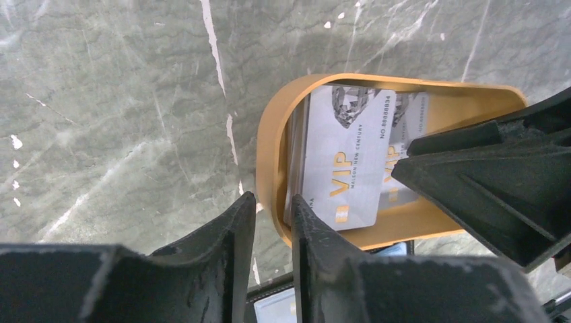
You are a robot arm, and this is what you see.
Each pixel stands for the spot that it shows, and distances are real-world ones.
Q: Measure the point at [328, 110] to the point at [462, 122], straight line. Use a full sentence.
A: The point at [328, 110] and the point at [462, 122] are 0.12 meters apart.
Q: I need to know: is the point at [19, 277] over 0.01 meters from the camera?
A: Yes
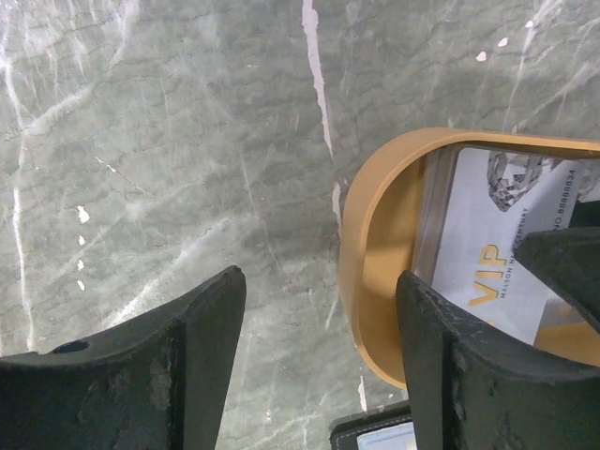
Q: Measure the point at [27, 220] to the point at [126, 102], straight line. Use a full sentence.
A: The point at [27, 220] and the point at [126, 102] are 0.06 meters apart.
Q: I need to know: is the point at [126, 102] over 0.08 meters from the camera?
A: Yes
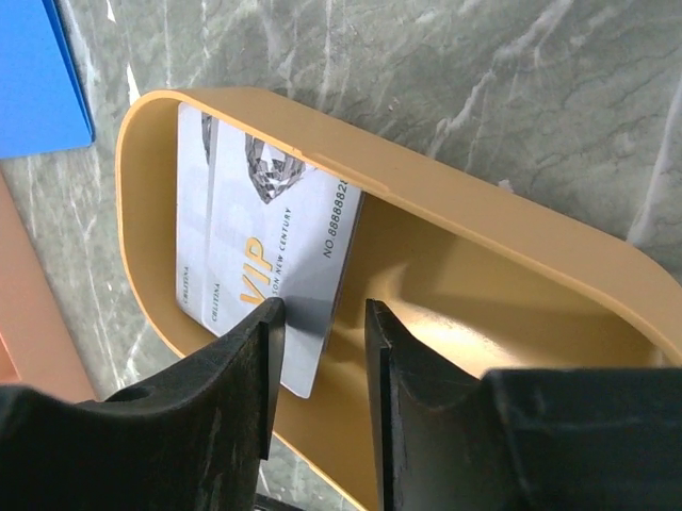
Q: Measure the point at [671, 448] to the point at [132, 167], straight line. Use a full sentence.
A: The point at [671, 448] and the point at [132, 167] are 0.17 meters apart.
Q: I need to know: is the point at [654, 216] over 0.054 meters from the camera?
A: Yes
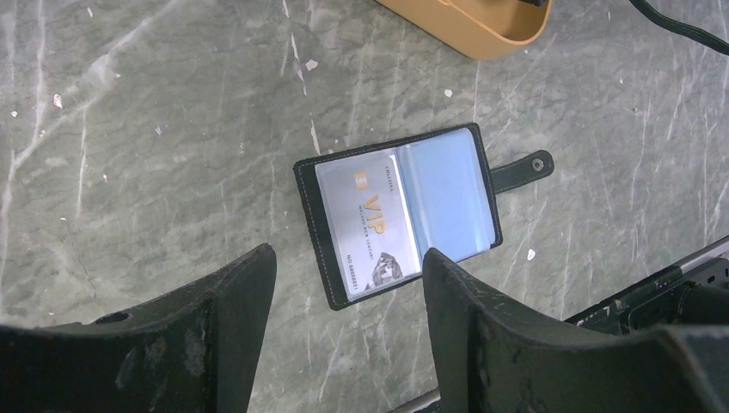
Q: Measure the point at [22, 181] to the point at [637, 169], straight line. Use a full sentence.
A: The point at [22, 181] and the point at [637, 169] are 0.51 meters apart.
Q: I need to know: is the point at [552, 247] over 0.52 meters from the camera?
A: No
